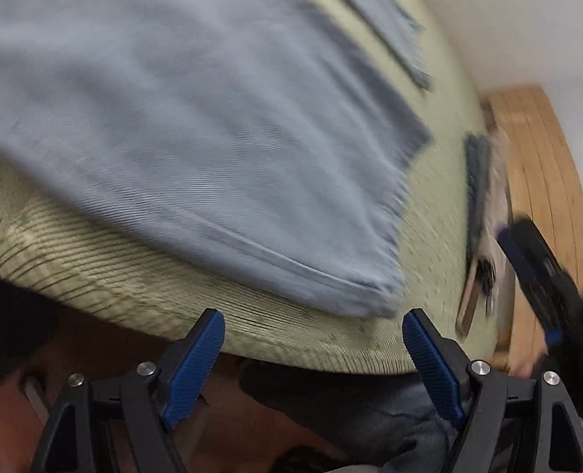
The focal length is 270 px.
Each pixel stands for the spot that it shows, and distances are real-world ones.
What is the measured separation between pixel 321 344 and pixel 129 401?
0.483ft

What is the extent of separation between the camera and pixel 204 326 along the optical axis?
96 millimetres

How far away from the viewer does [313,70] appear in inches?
7.58

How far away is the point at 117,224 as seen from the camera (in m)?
0.105

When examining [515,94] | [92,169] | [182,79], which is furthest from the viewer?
[515,94]

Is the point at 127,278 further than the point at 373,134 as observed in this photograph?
No

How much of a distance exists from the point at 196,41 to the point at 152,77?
0.041 m

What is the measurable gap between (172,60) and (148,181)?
7.3 centimetres

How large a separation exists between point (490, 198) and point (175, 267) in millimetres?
536

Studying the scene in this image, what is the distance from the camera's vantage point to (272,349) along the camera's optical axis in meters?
0.157

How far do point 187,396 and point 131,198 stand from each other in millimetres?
86

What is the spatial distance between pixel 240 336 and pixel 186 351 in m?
0.067

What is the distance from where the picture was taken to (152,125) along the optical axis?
0.118 m

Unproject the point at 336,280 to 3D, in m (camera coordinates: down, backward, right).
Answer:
(0.030, -0.180, 0.030)

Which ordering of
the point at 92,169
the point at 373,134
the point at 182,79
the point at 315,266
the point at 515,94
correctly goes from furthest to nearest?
1. the point at 515,94
2. the point at 373,134
3. the point at 315,266
4. the point at 182,79
5. the point at 92,169

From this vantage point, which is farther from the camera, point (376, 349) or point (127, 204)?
point (376, 349)

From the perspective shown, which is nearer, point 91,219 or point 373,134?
point 91,219

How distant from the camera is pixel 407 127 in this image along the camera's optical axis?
262mm

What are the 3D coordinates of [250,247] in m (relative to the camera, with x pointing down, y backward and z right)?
(0.006, -0.147, -0.022)

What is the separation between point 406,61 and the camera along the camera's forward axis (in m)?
0.321

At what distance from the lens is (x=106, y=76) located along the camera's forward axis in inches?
3.82

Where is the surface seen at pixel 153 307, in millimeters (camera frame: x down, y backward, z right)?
(34, -117, -67)

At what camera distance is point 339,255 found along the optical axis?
187 millimetres
